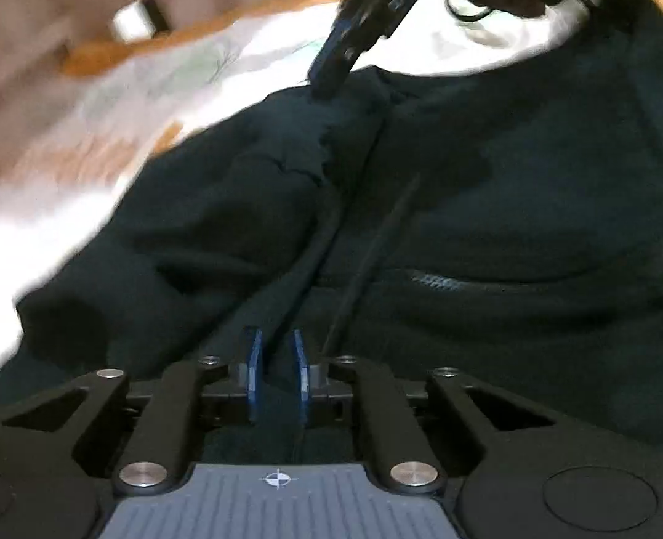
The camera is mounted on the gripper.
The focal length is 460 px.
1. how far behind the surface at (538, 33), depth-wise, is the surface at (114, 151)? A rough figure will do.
7 inches
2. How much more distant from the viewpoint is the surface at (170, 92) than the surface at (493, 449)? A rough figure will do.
23 inches
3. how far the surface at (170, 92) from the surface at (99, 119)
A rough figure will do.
7 inches
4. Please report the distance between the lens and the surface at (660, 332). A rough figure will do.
6 inches
